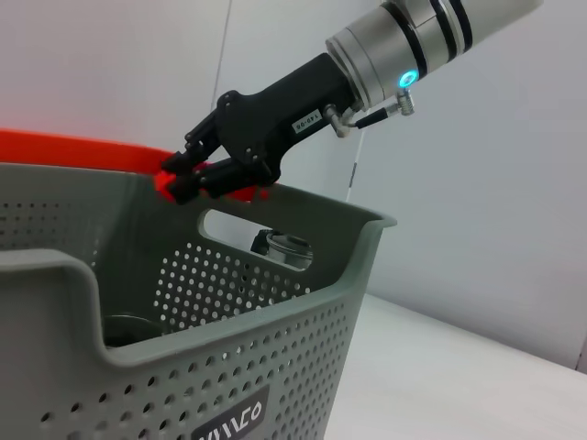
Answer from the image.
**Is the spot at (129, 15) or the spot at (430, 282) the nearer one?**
The spot at (129, 15)

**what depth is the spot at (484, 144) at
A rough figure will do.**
About 843 mm

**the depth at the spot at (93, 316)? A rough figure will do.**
About 158 mm

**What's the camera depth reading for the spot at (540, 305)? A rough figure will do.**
About 816 mm

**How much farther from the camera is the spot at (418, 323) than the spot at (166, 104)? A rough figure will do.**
About 263 mm

